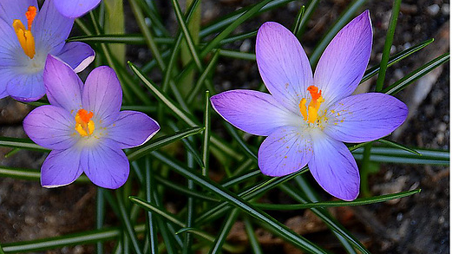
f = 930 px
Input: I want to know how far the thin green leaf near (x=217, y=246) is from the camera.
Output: 26.3 centimetres
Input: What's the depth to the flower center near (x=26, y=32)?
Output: 25.7 centimetres
